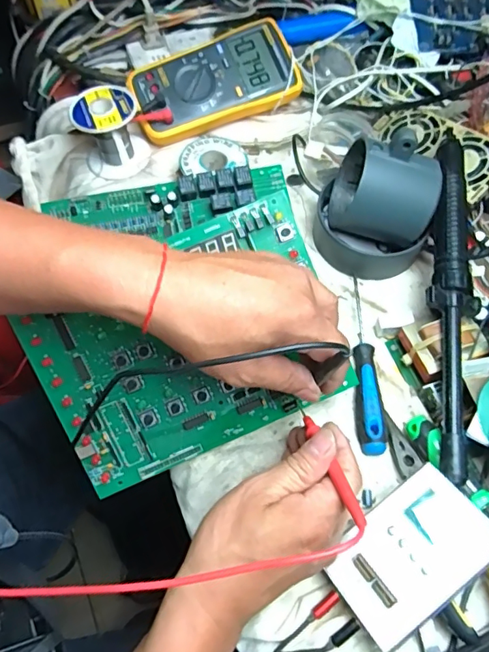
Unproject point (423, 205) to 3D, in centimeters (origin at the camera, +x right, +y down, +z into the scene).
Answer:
(15.1, -10.1, 41.6)

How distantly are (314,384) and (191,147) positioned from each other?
29.7 cm

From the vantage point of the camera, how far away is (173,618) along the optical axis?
0.926 feet

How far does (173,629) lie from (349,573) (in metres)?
0.12

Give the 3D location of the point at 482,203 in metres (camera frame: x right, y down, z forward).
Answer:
(0.239, -0.122, 0.494)

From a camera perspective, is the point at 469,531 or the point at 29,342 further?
the point at 29,342

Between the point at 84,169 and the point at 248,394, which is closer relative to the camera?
the point at 248,394

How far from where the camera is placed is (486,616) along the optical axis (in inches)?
13.32

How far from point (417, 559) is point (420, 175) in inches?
11.51

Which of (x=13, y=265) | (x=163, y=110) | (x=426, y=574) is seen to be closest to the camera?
(x=13, y=265)

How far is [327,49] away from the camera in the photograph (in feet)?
1.92

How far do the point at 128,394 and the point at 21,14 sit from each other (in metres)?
0.59

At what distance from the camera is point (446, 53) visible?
0.53 m

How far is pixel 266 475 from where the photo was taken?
31.2cm

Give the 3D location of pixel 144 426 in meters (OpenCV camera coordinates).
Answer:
(-0.076, 0.076, 0.373)

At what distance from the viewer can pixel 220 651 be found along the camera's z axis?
0.29 metres

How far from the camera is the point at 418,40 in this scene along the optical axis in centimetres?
53.5

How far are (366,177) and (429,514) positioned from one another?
262 mm

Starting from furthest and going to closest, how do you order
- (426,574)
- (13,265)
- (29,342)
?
(29,342), (426,574), (13,265)

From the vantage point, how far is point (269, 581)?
28.9 cm

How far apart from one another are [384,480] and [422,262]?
216 mm

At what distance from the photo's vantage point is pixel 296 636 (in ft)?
1.06

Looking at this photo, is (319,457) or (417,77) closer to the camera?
(319,457)
